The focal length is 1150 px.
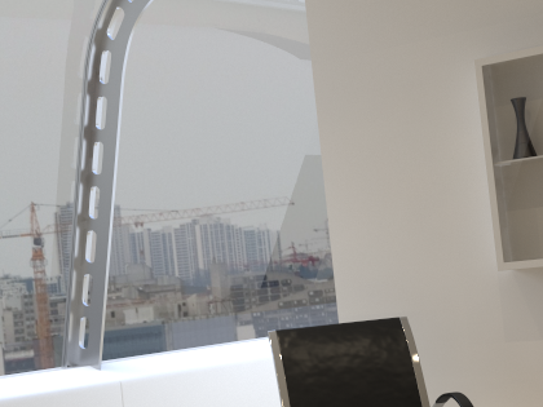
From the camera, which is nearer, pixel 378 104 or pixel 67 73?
pixel 378 104

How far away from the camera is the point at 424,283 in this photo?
5323mm

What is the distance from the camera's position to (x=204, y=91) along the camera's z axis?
8.23 meters

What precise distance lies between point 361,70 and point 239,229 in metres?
3.38

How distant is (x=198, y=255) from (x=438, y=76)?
354 centimetres

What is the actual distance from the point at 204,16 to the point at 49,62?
1228mm

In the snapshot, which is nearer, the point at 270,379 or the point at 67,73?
the point at 67,73

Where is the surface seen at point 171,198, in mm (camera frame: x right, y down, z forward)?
(-716, -36, 8164)

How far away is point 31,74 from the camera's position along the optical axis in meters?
7.17

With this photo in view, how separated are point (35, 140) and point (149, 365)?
5.68 ft

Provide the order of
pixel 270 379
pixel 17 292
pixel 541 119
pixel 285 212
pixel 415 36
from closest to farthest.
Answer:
pixel 541 119, pixel 415 36, pixel 17 292, pixel 270 379, pixel 285 212

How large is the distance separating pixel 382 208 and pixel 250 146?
10.8ft

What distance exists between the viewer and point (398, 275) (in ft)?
17.7

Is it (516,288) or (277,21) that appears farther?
(277,21)

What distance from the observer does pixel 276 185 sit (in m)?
8.90

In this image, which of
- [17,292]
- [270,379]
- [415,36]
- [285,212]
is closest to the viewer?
[415,36]

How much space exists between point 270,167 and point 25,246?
224 centimetres

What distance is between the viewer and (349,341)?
4.98 metres

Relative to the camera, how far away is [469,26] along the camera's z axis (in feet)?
17.1

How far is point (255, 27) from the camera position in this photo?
8.32 meters

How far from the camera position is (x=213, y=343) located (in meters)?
8.71

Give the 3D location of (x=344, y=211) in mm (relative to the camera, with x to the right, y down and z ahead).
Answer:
(351, 38, 5544)

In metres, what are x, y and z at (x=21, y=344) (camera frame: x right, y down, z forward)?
(-1.64, 0.92, 7.45)
